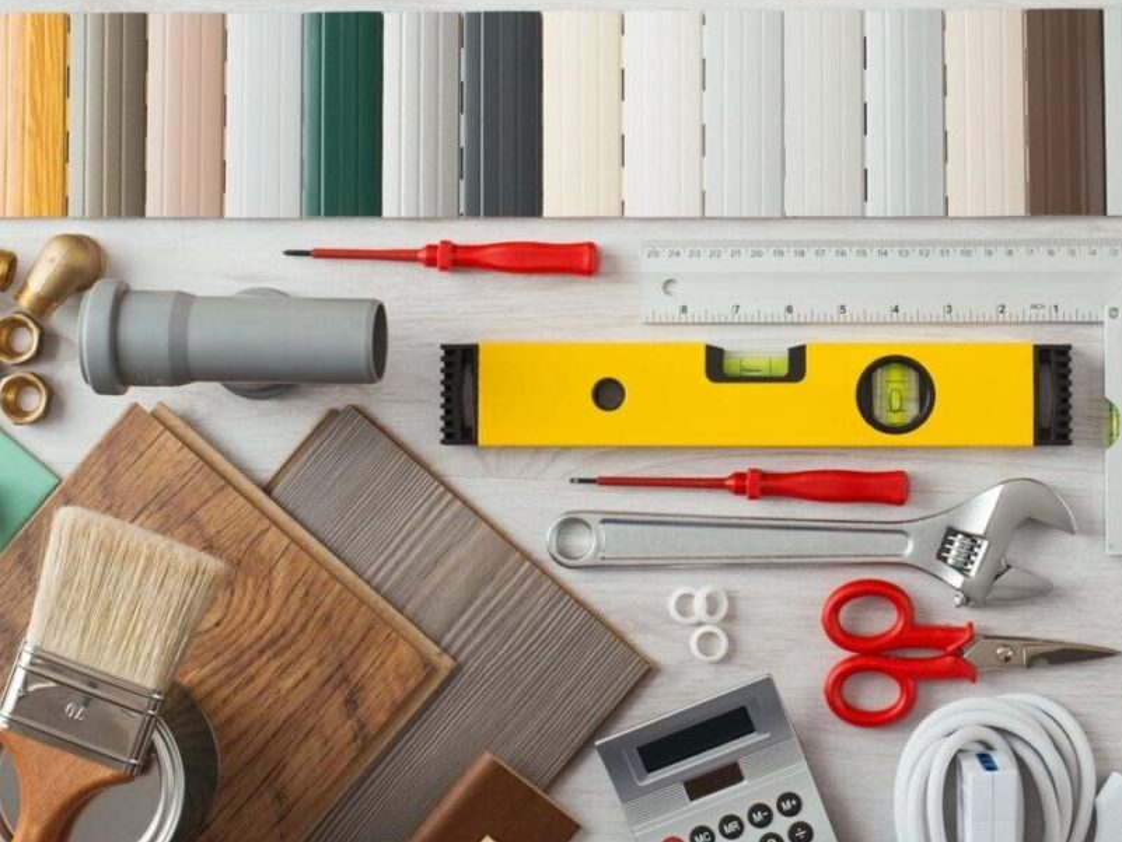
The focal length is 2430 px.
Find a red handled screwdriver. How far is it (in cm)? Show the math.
Location: (787, 486)
Opposite edges: (572, 479), (908, 486)
Size in pixels = sqrt((908 - 572)**2 + (486 - 479)**2) = 336 px
Real size ~ 16.3 cm
Distance from the camera = focal length * real size / size in pixels = 2430 * 16.3 / 336 = 117.9 cm
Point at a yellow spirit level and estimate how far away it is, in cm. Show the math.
Location: (755, 392)
Opposite edges: (441, 392), (1069, 392)
Size in pixels = 1069 - 441 = 628 px
Real size ~ 30.5 cm
Distance from the camera = focal length * real size / size in pixels = 2430 * 30.5 / 628 = 118.0 cm
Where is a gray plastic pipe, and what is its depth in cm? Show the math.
Location: (227, 339)
Opposite edges: (79, 336), (388, 342)
Size in pixels = sqrt((388 - 79)**2 + (342 - 336)**2) = 309 px
Real size ~ 14.4 cm
Distance from the camera = focal length * real size / size in pixels = 2430 * 14.4 / 309 = 113.2 cm
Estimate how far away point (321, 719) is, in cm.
116.0
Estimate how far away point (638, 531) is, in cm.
118.4
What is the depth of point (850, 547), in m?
1.179
